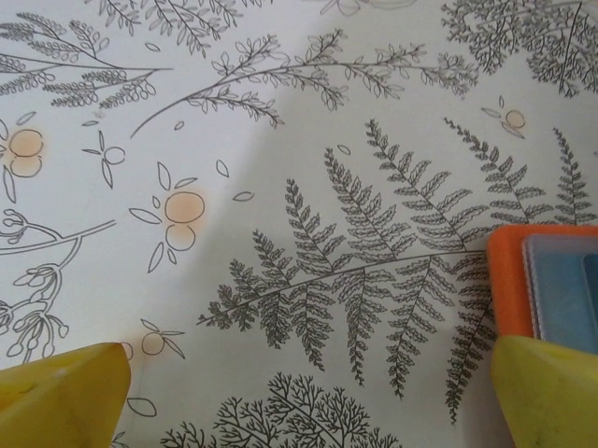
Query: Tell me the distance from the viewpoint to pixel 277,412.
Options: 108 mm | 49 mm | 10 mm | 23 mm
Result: 108 mm
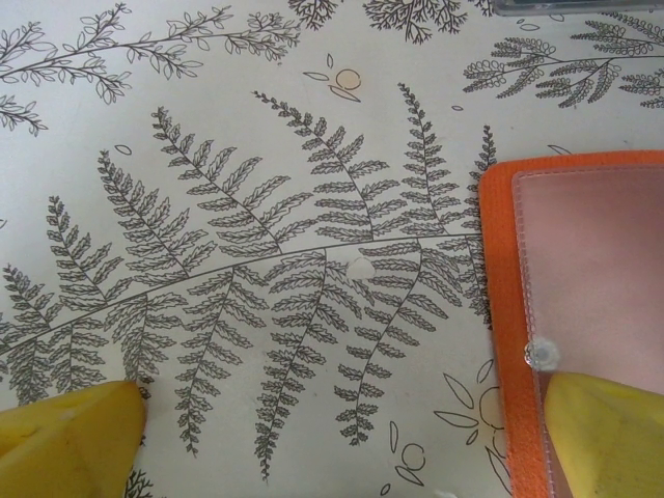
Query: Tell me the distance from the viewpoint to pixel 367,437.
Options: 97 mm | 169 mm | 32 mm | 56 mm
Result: 97 mm
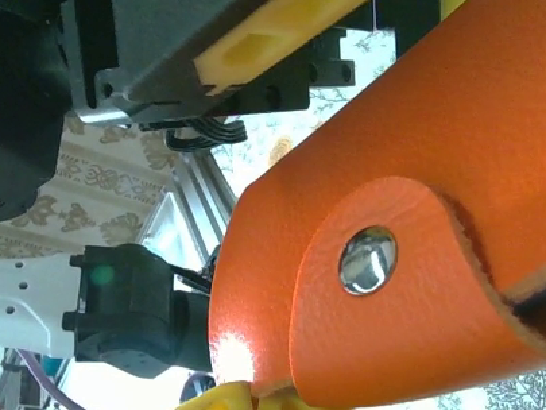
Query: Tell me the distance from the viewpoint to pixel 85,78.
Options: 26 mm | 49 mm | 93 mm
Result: 93 mm
